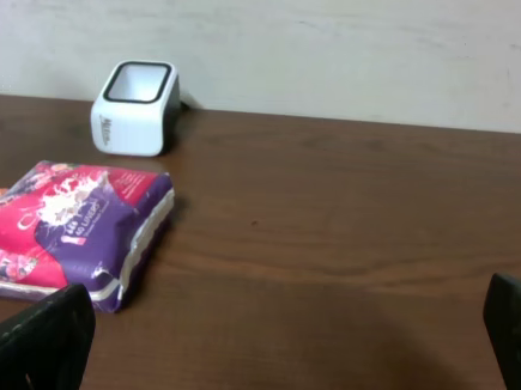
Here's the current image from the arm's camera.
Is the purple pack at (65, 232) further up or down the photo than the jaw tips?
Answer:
up
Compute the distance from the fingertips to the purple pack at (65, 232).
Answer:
about 23.9 centimeters
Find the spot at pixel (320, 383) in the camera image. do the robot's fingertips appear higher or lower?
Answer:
higher
